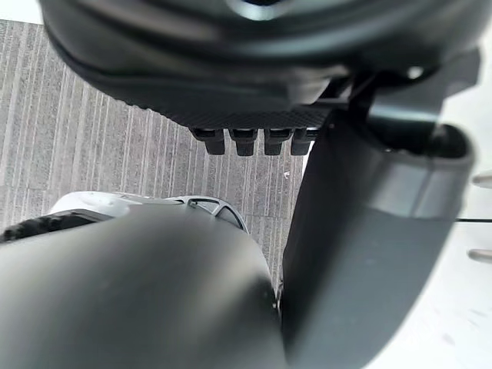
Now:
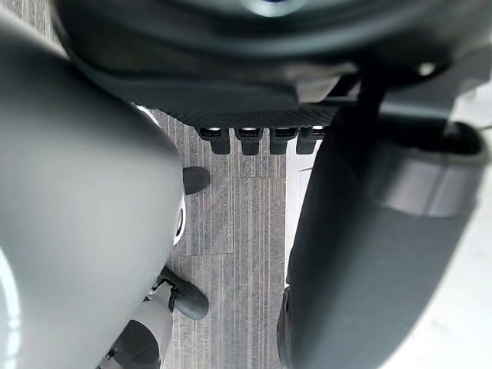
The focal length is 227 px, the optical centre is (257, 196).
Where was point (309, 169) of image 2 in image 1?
hidden
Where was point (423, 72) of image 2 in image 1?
moved
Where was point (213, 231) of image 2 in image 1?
hidden
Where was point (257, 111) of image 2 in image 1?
on the gripper
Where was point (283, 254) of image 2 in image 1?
hidden
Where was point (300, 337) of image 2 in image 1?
on the gripper
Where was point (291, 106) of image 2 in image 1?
on the gripper
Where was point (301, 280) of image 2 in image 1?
on the gripper
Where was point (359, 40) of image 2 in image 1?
on the gripper
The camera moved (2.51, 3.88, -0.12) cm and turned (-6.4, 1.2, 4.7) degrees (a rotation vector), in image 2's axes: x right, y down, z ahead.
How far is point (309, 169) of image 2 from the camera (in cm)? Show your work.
Match in image 1: hidden, so can't triangulate
Depth by eye ≈ 48.8 cm
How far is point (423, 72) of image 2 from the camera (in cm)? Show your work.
Match in image 1: it moved, so can't triangulate
Depth by eye ≈ 4.5 cm
